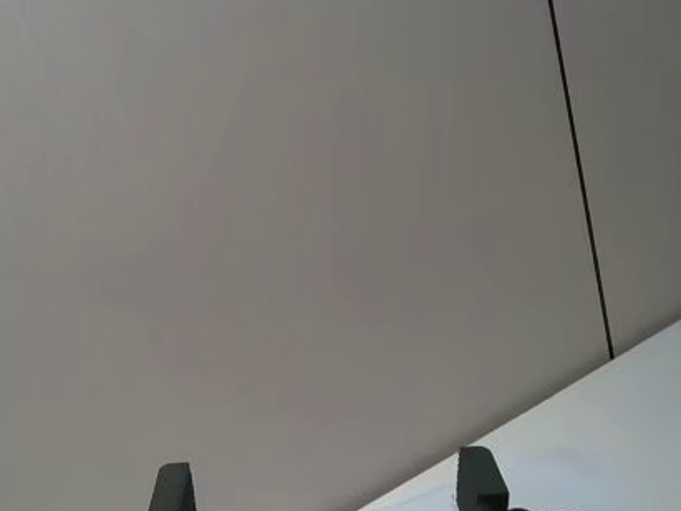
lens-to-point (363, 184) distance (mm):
448
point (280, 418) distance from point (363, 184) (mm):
169
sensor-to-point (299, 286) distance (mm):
434
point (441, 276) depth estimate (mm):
494
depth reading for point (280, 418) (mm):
442
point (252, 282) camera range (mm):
416
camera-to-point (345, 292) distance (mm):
453
